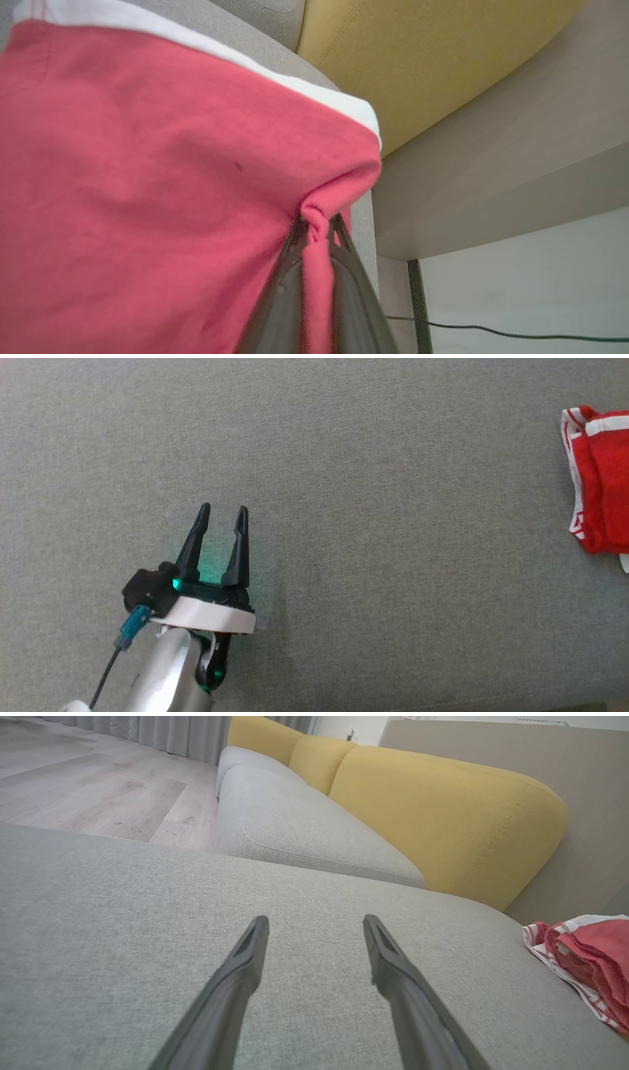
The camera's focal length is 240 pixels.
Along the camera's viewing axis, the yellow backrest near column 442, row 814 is 73 cm out.
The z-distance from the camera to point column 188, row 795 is 163 cm.
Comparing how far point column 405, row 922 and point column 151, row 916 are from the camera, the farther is point column 405, row 922.
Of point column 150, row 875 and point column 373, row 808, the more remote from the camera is point column 373, row 808.
